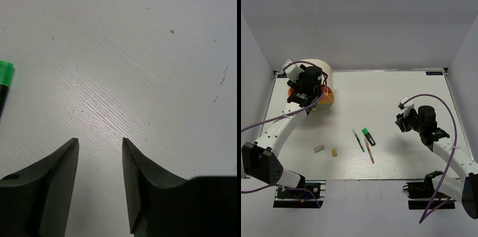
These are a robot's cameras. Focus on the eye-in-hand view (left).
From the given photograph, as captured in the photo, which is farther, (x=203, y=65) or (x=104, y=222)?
(x=203, y=65)

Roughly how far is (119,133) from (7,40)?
8.23 inches

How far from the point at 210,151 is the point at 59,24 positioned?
0.961ft

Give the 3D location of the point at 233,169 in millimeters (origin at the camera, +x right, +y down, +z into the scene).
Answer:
(168, 76, 288)

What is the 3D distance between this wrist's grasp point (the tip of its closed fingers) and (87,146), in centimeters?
11.5

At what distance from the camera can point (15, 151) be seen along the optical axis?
0.793ft

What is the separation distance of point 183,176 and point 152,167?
0.20 m

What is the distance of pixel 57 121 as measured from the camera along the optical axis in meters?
0.26

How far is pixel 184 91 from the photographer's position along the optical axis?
0.983ft

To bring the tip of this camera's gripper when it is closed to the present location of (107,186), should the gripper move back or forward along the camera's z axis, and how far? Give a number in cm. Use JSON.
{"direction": "forward", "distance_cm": 10.4}

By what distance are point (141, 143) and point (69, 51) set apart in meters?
0.17

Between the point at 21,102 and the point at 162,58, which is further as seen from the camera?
the point at 162,58

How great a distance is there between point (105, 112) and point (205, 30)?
22.1cm

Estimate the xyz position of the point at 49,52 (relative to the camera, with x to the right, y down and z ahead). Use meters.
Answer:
(-0.100, -0.095, 0.275)

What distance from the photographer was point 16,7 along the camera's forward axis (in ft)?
0.92

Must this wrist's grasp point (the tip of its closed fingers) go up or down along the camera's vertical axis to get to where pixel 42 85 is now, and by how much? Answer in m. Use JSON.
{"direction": "up", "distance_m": 0.065}

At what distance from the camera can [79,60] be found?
0.921ft

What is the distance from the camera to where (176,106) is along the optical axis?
0.29m

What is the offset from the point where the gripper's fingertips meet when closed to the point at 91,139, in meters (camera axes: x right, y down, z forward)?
(-0.022, 0.010, 0.113)

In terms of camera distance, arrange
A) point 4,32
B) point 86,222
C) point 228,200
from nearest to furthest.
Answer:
point 228,200
point 86,222
point 4,32

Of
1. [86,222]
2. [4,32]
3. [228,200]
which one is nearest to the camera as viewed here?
[228,200]

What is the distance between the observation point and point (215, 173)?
0.28 m

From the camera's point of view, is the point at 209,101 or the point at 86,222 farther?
the point at 209,101

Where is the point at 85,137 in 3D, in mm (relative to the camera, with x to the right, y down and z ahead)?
(-45, 26, 261)

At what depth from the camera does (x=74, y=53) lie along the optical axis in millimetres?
282

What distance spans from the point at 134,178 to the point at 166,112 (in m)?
0.21

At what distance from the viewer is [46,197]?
0.07 meters
